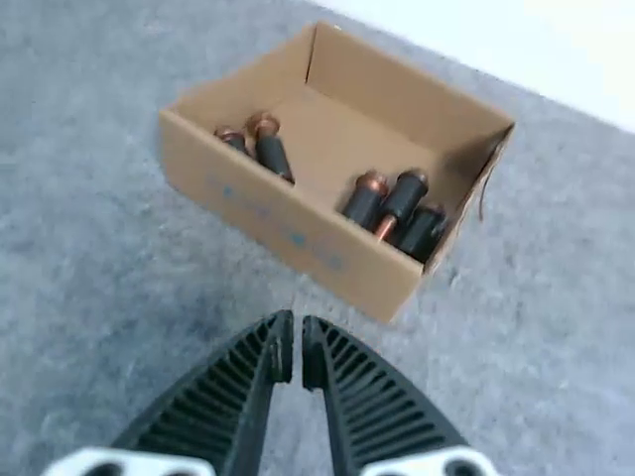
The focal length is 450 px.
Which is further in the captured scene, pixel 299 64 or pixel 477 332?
pixel 299 64

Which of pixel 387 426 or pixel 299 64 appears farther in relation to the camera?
pixel 299 64

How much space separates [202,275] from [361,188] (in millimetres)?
104

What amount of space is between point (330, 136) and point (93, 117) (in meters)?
0.15

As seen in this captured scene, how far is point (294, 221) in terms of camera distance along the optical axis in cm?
21.5

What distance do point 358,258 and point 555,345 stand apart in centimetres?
12.5

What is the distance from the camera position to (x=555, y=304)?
0.856 ft

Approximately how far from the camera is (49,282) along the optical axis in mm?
212

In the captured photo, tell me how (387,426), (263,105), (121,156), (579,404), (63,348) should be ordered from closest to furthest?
(387,426) < (63,348) < (579,404) < (121,156) < (263,105)

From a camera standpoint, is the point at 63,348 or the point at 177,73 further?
the point at 177,73

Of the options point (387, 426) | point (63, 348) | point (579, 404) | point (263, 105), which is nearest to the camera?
point (387, 426)

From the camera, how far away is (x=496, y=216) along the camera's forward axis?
11.71 inches

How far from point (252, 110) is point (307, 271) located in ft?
0.41

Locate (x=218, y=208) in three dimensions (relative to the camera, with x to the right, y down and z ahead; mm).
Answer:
(-61, -16, 247)

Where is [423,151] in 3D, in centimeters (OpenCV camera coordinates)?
(6.7, -6.3, 32.1)

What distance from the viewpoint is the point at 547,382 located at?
0.752 feet

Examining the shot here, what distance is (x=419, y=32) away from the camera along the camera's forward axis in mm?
424

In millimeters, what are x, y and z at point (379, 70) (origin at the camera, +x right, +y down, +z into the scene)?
(33, -112, 300)

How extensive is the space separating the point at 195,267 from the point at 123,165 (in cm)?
8.6

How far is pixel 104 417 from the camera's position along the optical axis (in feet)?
0.59

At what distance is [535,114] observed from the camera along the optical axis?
392mm

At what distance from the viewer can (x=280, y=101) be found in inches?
12.59
